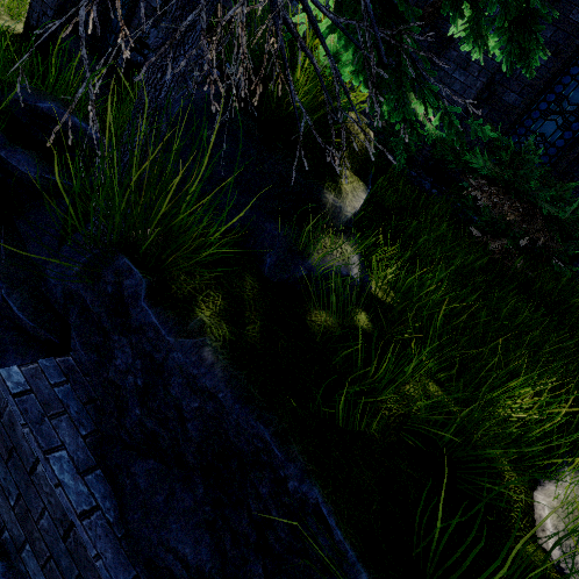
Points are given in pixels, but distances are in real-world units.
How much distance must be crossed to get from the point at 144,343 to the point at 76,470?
744 millimetres

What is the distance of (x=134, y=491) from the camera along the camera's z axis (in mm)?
1873

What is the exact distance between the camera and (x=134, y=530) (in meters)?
1.81

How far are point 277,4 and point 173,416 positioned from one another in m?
2.57

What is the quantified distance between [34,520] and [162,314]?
1293mm

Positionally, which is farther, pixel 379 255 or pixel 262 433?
pixel 379 255

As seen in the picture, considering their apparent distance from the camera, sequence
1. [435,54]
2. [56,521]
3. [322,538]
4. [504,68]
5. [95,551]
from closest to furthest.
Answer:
[322,538] < [95,551] < [56,521] < [504,68] < [435,54]

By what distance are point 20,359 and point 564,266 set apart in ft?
20.3

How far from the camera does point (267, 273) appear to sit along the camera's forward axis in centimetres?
266

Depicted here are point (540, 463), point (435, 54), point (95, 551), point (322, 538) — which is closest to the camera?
point (322, 538)

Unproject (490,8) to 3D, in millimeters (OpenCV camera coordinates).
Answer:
(1386, -1932, 2544)

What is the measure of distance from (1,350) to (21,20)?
11.9 meters

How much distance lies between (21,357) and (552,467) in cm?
382

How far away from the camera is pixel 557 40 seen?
6.49 meters

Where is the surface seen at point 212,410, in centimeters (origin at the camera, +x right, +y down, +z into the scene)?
(-36, 57, 173)

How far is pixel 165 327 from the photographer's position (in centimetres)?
189

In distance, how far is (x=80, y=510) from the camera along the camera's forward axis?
1.81 m

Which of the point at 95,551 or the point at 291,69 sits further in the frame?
the point at 291,69

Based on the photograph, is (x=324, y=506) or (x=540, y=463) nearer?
(x=324, y=506)

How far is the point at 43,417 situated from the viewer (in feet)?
6.70

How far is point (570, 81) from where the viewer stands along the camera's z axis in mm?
6468

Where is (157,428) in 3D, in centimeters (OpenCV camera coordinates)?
(-66, 70, 187)

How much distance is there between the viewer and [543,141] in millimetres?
6750
